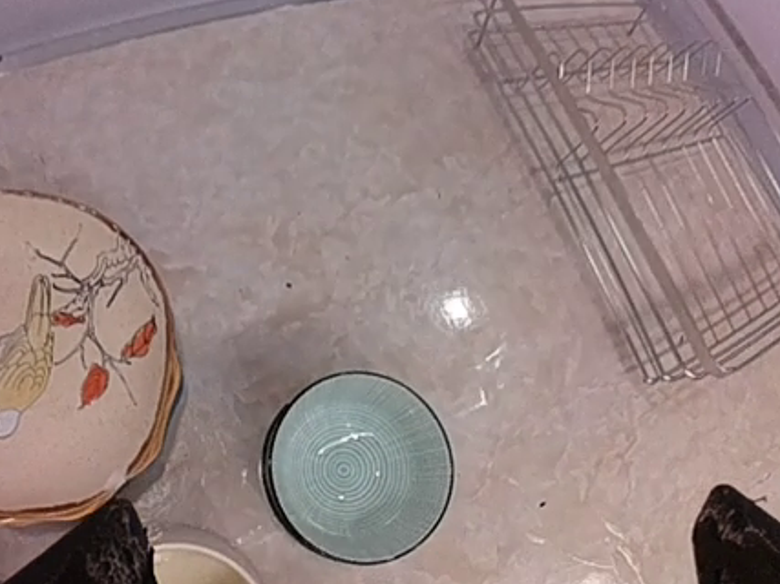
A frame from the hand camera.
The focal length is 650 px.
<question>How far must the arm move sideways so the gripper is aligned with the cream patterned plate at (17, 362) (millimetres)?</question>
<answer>About 227 millimetres to the left.</answer>
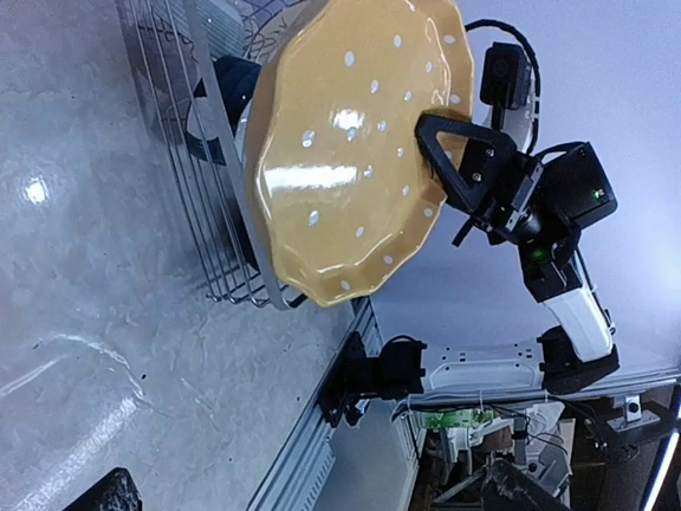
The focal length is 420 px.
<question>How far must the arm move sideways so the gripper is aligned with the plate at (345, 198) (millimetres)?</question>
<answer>About 23 millimetres to the right.</answer>
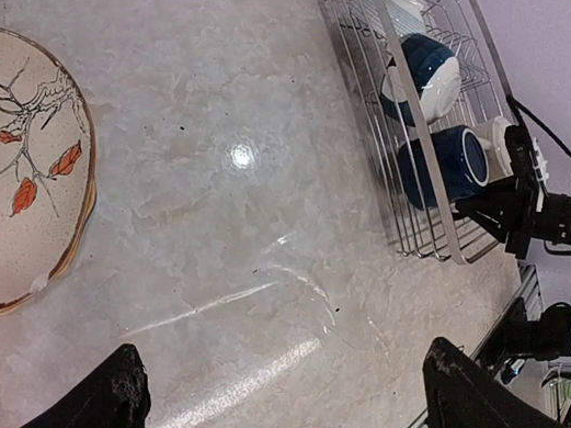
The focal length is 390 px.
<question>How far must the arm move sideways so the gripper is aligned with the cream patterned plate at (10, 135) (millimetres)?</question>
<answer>About 187 millimetres to the left.</answer>
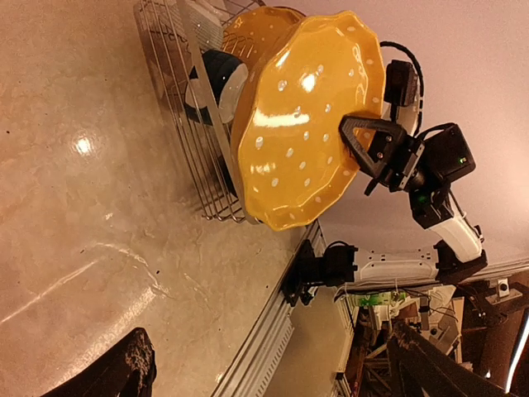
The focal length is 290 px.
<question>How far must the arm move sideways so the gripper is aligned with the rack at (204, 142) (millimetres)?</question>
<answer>About 102 millimetres to the left.</answer>
